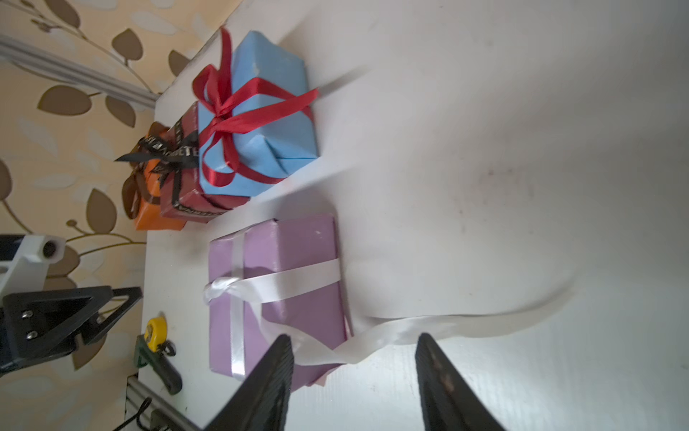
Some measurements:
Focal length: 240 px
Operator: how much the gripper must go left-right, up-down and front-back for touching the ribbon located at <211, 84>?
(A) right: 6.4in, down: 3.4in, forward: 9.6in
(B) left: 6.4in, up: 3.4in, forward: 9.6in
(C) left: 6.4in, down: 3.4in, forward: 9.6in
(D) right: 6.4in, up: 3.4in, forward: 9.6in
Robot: B
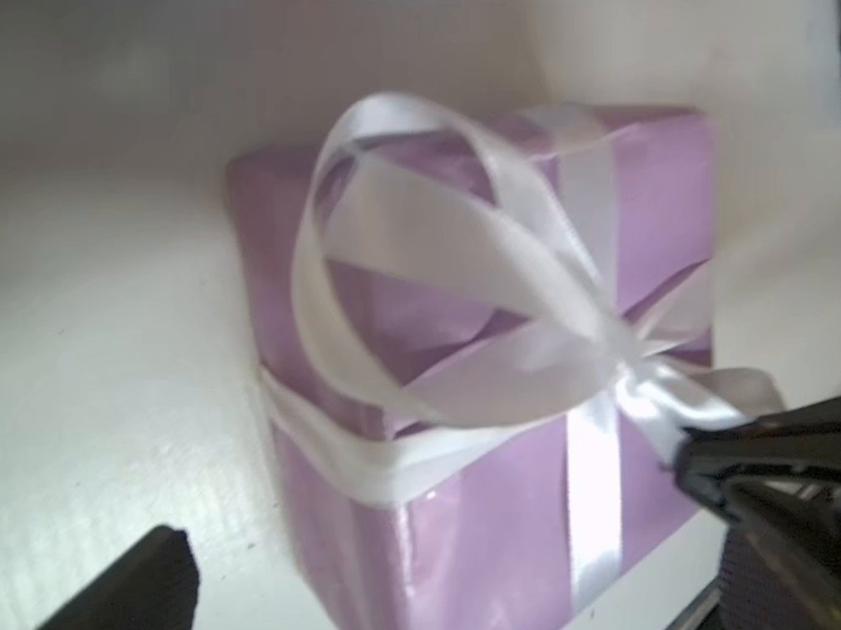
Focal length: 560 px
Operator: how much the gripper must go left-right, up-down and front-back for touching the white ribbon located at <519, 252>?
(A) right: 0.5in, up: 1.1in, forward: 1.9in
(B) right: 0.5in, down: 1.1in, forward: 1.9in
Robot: A
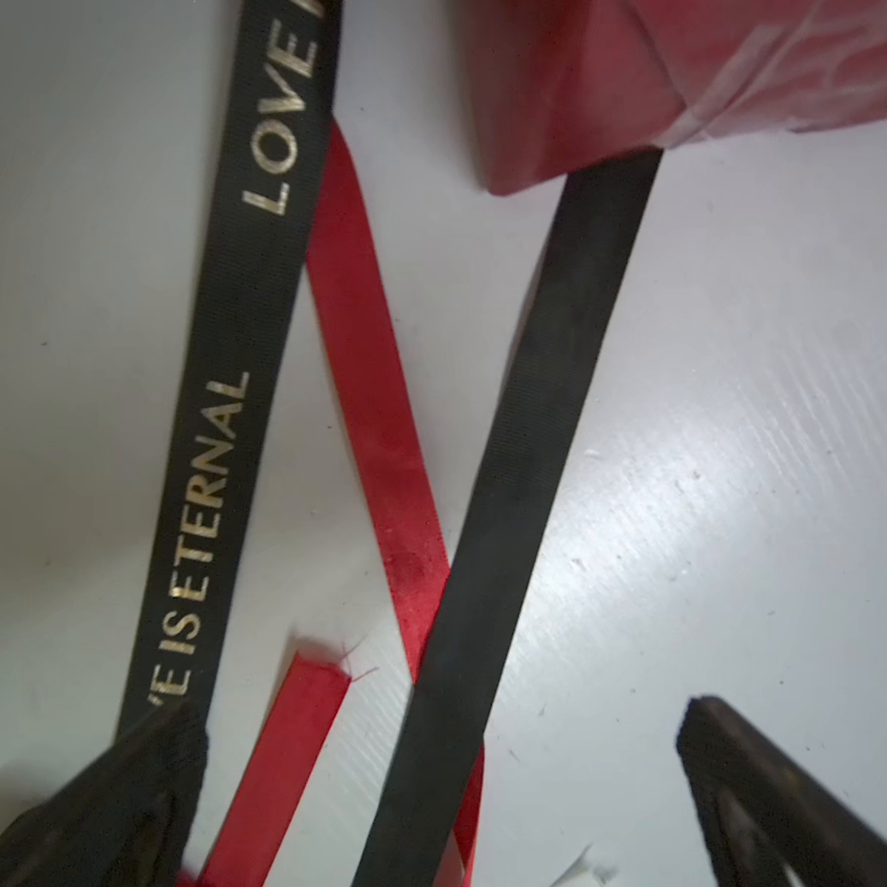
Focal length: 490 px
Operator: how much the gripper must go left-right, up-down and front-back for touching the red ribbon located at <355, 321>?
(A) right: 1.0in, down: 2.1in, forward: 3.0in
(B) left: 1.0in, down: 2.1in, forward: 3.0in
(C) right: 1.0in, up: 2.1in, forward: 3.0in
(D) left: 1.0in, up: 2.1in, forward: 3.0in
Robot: D
